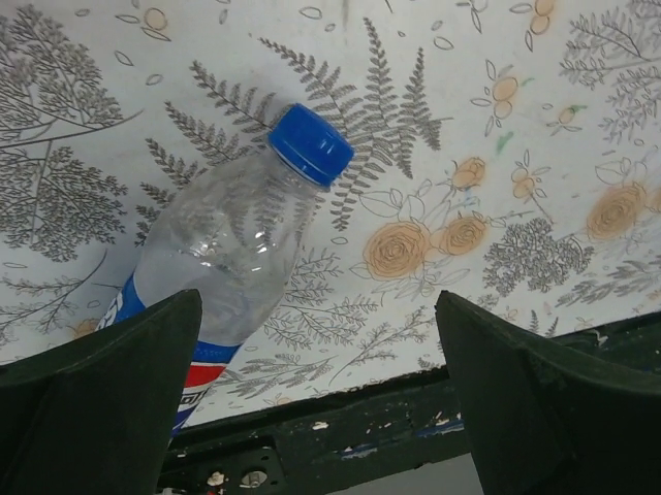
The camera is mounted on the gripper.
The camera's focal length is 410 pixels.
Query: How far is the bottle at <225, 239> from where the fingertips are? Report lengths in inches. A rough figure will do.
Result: 2 inches.
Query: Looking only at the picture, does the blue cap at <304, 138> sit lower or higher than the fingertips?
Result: In the picture, the blue cap at <304, 138> appears higher than the fingertips.
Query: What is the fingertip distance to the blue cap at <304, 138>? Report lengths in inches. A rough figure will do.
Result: 2 inches away.
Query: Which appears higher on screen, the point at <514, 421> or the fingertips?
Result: The fingertips are higher in the picture.
